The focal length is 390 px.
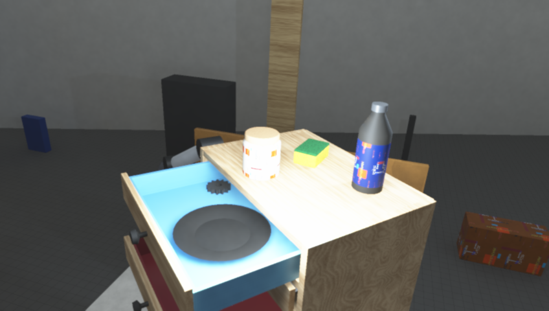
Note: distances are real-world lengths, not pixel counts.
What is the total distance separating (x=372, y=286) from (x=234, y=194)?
36.4 centimetres

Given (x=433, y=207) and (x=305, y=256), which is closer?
(x=305, y=256)

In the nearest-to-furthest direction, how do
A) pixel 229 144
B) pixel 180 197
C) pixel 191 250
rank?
pixel 191 250, pixel 180 197, pixel 229 144

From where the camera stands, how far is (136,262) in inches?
32.91

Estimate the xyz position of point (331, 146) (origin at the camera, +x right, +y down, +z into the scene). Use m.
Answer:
(0.146, -0.023, 1.007)

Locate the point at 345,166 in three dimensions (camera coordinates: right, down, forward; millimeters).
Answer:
(164, 25, 904)

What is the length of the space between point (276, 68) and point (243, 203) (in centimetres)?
195.0

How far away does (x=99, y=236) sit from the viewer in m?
2.478

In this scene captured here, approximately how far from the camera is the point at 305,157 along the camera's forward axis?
34.81 inches

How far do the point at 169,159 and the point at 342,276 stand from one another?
73.0 cm

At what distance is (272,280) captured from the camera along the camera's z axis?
63.9cm

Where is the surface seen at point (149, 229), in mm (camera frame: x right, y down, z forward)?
(-217, 128, 682)

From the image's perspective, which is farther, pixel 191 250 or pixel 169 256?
pixel 191 250

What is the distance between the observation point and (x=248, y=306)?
2.689 ft

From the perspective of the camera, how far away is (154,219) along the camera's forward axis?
722mm

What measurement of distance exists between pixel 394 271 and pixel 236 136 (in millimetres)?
797

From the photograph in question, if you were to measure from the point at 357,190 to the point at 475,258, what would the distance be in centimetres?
200.6

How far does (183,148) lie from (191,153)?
1293 millimetres

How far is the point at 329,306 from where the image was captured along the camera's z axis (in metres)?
0.712

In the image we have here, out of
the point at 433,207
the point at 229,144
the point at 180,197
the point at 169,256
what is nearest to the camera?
the point at 169,256

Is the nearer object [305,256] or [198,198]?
[305,256]

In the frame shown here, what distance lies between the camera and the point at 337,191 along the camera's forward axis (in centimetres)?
79.2

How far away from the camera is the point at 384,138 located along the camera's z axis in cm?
74.0
